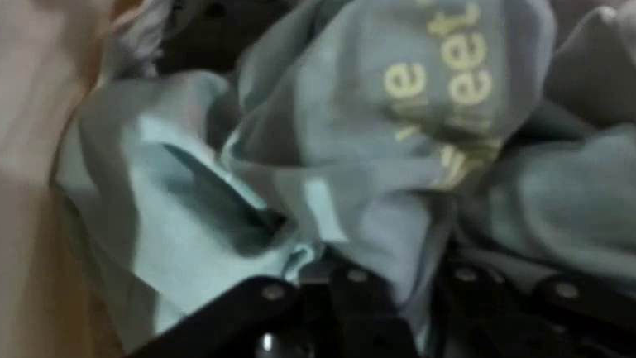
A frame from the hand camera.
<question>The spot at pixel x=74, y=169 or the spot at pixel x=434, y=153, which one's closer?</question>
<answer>the spot at pixel x=434, y=153</answer>
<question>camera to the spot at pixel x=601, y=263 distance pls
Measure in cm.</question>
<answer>13.2 centimetres</answer>
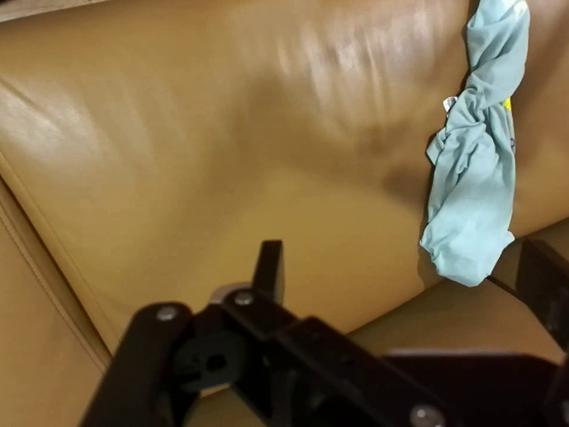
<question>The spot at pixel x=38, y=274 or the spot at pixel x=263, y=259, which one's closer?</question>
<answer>the spot at pixel x=263, y=259</answer>
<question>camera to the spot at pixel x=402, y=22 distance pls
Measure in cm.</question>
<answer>49.6 centimetres</answer>
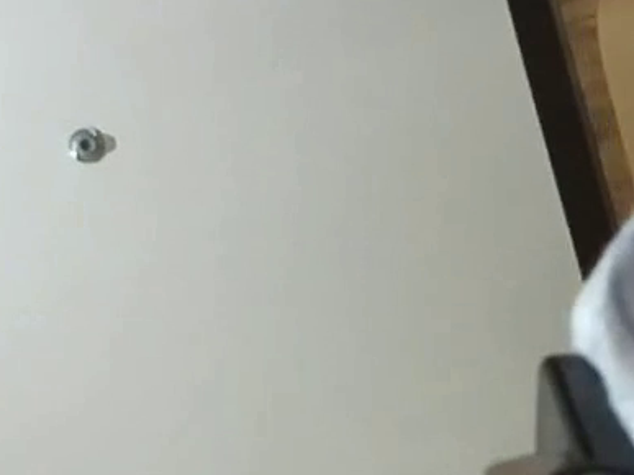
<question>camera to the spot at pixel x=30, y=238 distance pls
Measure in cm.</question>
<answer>214.9 centimetres</answer>
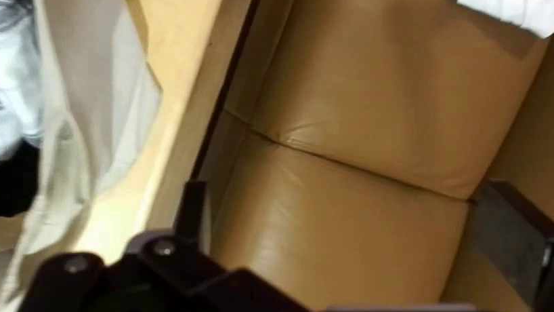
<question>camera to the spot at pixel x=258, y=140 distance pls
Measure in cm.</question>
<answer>90.4 centimetres</answer>
